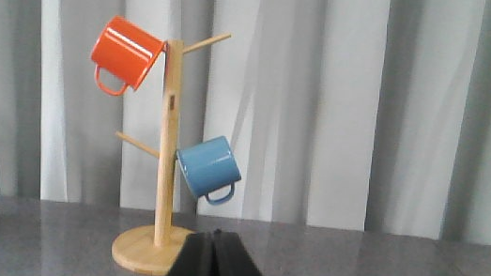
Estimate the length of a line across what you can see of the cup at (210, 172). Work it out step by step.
Actual size: about 6.7 cm
Endpoints: (186, 181), (235, 163)
Size in the image = sqrt((235 - 186)^2 + (181 - 163)^2) = 52 px
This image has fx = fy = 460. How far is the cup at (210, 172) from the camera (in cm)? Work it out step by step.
Distance from the camera = focal length * actual size / size in the image = 460 * 6.7 / 52 = 59.3 cm
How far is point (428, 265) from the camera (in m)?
0.668
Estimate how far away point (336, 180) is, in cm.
74.7
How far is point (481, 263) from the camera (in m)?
0.688
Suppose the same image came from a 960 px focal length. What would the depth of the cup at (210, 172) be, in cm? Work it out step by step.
Distance from the camera = focal length * actual size / size in the image = 960 * 6.7 / 52 = 123.7 cm
